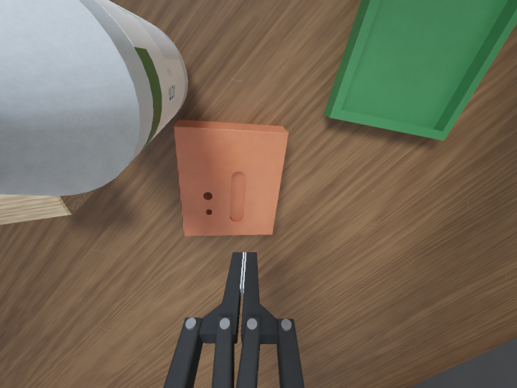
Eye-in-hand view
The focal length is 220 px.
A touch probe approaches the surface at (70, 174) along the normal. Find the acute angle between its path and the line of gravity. 58 deg
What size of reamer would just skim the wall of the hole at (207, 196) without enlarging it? 0.007 meters
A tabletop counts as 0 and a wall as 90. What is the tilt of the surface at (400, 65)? 0 deg
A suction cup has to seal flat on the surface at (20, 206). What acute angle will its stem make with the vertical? 0 deg
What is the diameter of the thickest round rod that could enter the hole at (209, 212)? 0.006 meters
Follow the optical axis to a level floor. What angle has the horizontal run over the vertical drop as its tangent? 32 deg
